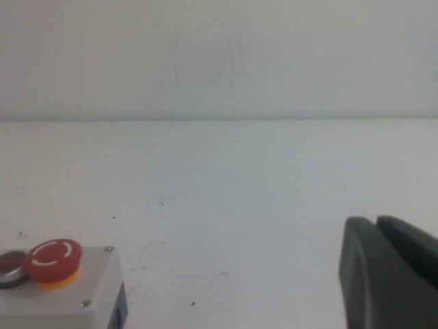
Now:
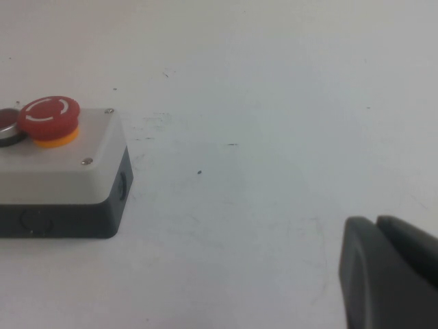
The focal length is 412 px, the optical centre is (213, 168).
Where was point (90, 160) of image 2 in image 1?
[89, 302]
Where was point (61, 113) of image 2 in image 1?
[65, 256]
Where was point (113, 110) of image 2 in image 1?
[112, 248]
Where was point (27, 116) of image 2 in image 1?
[33, 260]
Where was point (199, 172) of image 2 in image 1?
[193, 303]
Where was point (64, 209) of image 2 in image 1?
out of view
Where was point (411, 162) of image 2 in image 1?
hidden
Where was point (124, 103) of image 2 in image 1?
[122, 231]
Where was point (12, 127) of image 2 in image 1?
[18, 270]
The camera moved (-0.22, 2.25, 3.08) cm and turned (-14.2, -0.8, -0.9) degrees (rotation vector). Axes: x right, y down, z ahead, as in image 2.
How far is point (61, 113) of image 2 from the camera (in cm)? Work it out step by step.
Same point in image 1: (65, 256)
Lens distortion: small
Without the rotation = (65, 256) rotated by (14.2, 0.8, 0.9) degrees = (74, 150)
Parallax in y = 150 - 113 = 37 px
Pixels from centre = 150 - 168 = -18 px
Depth = (focal length * move down - pixels from centre * move ahead) / parallax = (412 * 2.25 - (-18) * 3.08) / 37 = (927 - (-55.44)) / 37 = 982.44 / 37 = 26.6 cm
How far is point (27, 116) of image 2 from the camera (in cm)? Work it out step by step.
Same point in image 1: (33, 260)
Lens distortion: small
Without the rotation = (33, 260) rotated by (14.2, 0.8, 0.9) degrees = (43, 153)
Parallax in y = 153 - 116 = 37 px
Pixels from centre = 153 - 168 = -15 px
Depth = (focal length * move down - pixels from centre * move ahead) / parallax = (412 * 2.25 - (-15) * 3.08) / 37 = (927 - (-46.2)) / 37 = 973.2 / 37 = 26.3 cm
